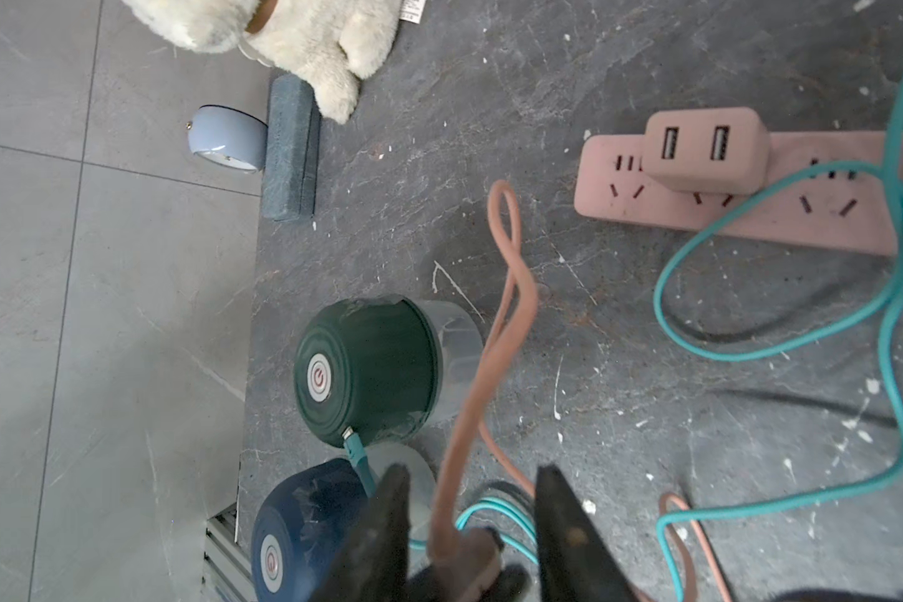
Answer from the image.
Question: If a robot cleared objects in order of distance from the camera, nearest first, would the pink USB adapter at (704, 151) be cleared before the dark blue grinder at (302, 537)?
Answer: yes

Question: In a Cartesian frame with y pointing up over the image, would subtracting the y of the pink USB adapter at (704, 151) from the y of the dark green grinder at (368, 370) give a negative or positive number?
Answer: negative

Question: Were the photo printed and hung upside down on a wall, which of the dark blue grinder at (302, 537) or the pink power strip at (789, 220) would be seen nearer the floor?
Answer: the pink power strip

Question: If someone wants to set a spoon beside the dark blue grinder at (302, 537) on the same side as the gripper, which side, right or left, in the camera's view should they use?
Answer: right

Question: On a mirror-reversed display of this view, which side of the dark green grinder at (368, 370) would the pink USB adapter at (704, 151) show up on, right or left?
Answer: left

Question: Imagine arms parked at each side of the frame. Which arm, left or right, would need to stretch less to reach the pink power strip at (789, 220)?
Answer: right

